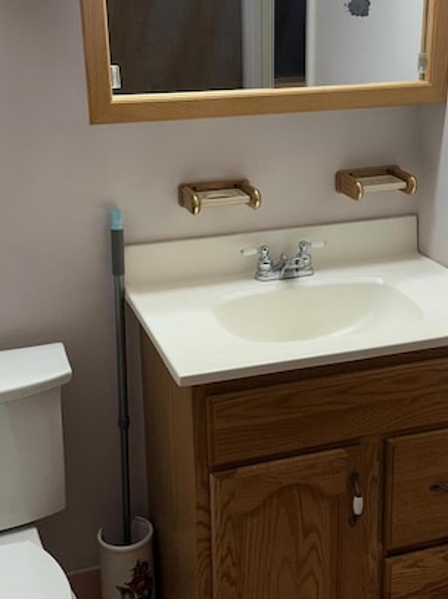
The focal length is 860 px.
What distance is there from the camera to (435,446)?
1787mm

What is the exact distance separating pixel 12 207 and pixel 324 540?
38.8 inches

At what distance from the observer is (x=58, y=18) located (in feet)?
6.01

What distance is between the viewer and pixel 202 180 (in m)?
2.05

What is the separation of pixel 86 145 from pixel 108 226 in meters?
0.20

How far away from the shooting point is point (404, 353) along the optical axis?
1.70 m

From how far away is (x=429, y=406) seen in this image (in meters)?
1.76

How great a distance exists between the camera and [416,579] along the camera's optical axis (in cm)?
188

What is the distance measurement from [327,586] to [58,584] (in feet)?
1.82

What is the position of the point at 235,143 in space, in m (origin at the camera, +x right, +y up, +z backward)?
(0.03, 0.37, -2.05)

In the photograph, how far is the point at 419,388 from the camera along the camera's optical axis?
173cm

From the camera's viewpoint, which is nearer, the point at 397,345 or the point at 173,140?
the point at 397,345

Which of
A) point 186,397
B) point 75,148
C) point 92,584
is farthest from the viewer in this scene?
point 92,584

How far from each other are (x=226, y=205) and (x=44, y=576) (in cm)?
90

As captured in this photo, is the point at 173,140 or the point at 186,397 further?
the point at 173,140

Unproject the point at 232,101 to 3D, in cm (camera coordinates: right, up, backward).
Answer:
(2, 43, -186)

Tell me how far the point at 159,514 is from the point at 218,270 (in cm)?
60

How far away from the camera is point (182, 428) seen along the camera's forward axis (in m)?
1.70

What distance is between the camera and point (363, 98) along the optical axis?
1950 millimetres

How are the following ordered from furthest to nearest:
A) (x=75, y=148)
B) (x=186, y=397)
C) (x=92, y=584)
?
(x=92, y=584), (x=75, y=148), (x=186, y=397)

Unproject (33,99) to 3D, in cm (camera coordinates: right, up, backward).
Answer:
(-41, 43, -187)

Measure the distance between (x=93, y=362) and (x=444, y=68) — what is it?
42.6 inches
